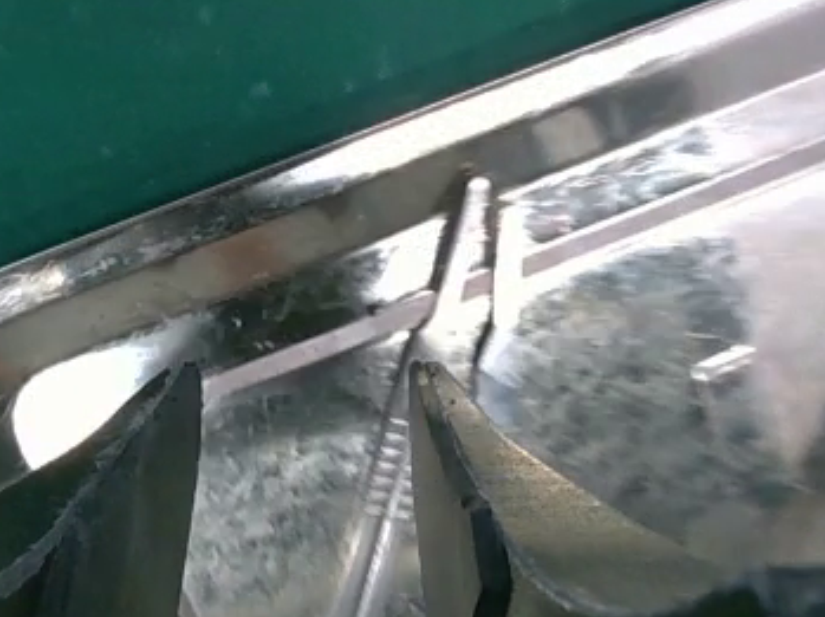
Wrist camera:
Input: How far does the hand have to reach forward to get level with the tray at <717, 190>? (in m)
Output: 0.04 m
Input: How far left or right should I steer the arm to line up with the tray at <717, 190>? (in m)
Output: right: 0.08 m
